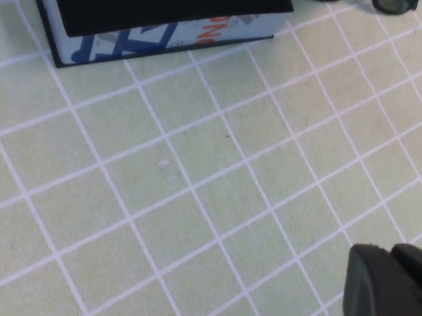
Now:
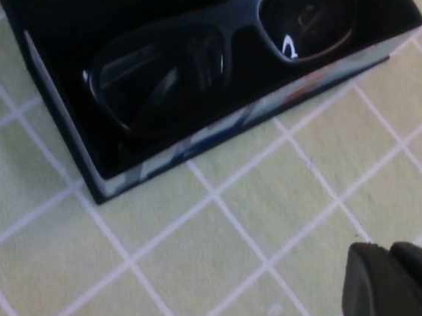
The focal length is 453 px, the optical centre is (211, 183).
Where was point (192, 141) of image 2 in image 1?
[130, 38]
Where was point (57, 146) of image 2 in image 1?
[38, 25]
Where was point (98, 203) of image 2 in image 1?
[57, 67]
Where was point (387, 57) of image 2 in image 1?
[272, 36]
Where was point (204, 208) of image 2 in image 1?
[129, 90]
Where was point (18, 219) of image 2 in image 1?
[1, 60]
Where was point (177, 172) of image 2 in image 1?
[116, 64]
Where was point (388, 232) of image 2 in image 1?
[248, 139]
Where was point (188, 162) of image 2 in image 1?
[124, 60]
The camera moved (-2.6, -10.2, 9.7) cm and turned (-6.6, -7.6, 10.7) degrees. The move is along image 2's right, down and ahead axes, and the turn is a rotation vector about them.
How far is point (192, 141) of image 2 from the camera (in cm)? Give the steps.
Match in image 1: (130, 38)
Lens distortion: small
Without the rotation = (130, 38) rotated by (6.6, 7.6, -10.7) degrees = (158, -6)
Disparity in y = -6 - 141 = -147 px
Pixels from centre = -6 - 183 = -189 px
Depth = (focal length * move down - pixels from centre * move ahead) / disparity = (453 * (-10.2) - (-189) * 9.7) / (-147) = (-4620.6 - (-1833.3)) / (-147) = -2787.3 / (-147) = 19.0 cm
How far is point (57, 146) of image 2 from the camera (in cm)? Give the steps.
Match in image 1: (38, 25)
Lens distortion: small
Without the rotation = (38, 25) rotated by (6.6, 7.6, -10.7) degrees = (67, 3)
Disparity in y = 3 - 146 = -143 px
Pixels from centre = 3 - 183 = -180 px
Depth = (focal length * move down - pixels from centre * move ahead) / disparity = (453 * (-10.2) - (-180) * 9.7) / (-143) = (-4620.6 - (-1746)) / (-143) = -2874.6 / (-143) = 20.1 cm
